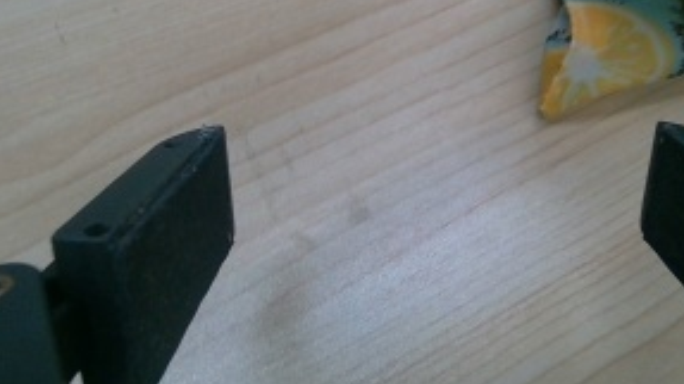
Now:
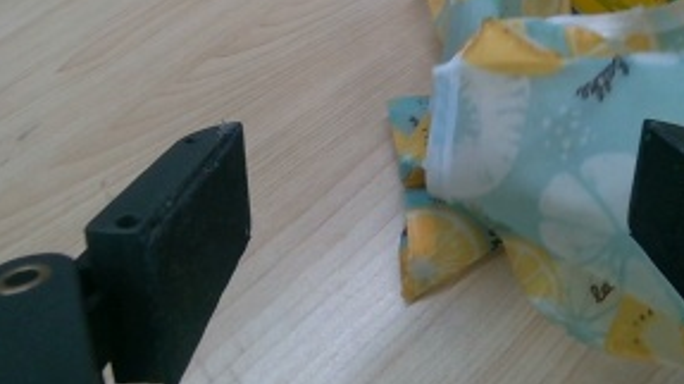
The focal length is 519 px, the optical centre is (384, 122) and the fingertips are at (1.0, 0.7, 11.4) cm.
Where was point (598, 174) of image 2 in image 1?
out of view
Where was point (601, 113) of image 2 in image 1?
out of view
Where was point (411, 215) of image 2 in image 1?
[576, 5]
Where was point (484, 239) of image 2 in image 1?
[674, 52]
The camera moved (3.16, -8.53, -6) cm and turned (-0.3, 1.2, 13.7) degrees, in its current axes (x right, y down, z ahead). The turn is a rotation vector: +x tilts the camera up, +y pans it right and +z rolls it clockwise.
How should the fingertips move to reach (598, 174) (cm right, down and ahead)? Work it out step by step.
In image 1: out of view, so can't triangulate
Estimated depth ≈ 15.1 cm
Right of the camera = (x - centre x) * depth / focal length = (598 - 384) * 15.1 / 519 = 6.2 cm
Down from the camera = (y - centre y) * depth / focal length = (174 - 122) * 15.1 / 519 = 1.5 cm
From the fingertips = (right, down, depth) - fingertips = (6.2, 1.5, 15.1) - (1.0, 0.7, 11.4) = (5.2, 0.8, 3.7) cm
Is that point where the fingertips would close? no
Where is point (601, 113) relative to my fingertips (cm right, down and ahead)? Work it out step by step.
In image 1: out of view, so can't triangulate
Estimated depth ≈ 15.1 cm
Right of the camera = (x - centre x) * depth / focal length = (601 - 384) * 15.1 / 519 = 6.3 cm
Down from the camera = (y - centre y) * depth / focal length = (113 - 122) * 15.1 / 519 = -0.3 cm
From the fingertips = (right, down, depth) - fingertips = (6.3, -0.3, 15.1) - (1.0, 0.7, 11.4) = (5.3, -1.0, 3.7) cm
Is that point where the fingertips would close? no
